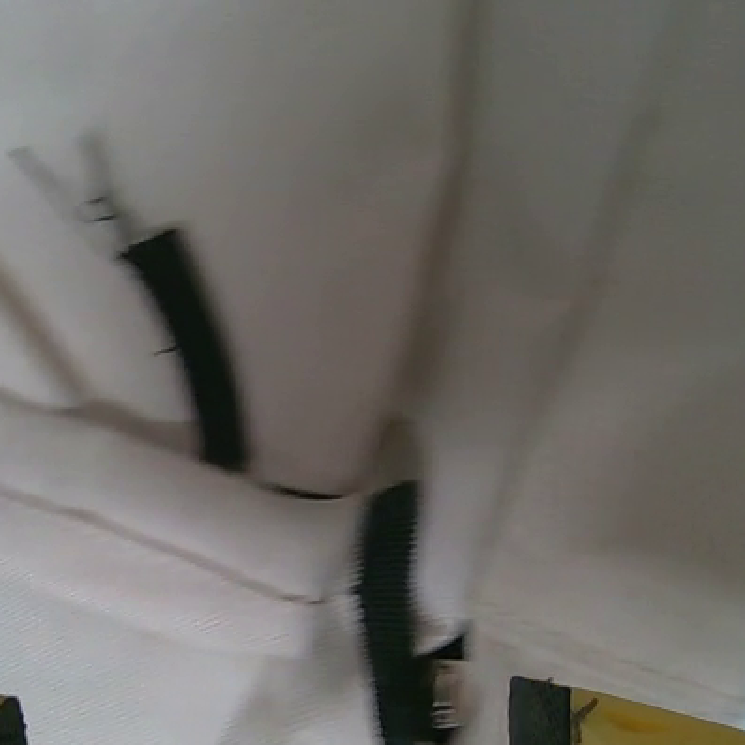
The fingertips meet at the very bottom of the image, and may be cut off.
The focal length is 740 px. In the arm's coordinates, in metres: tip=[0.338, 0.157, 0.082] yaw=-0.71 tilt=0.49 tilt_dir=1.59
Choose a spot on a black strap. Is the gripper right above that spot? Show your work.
Black strap: at (415, 732)
Going straight down, the gripper lands at: (351, 621)
Gap right in the image ≈ 0.012 m
Gap up in the image ≈ -0.021 m
Image right, in the arm's axes = (cos(yaw), sin(yaw)) = (cos(-0.71), sin(-0.71)) = (0.758, -0.652)
Image up, in the arm's axes = (-sin(yaw), cos(yaw)) = (0.652, 0.758)
Move = gap right * image right + gap up * image up = 0.012 * (0.758, -0.652) + (-0.021) * (0.652, 0.758) = (-0.005, -0.024) m
Goal = tip + move = (0.338, 0.157) + (-0.005, -0.024) = (0.333, 0.133) m
Distance to move = sqrt((-0.005)^2 + (-0.024)^2) = 0.025 m
Lined up (within 0.02 m)? 0.025 >= 0.02, so no
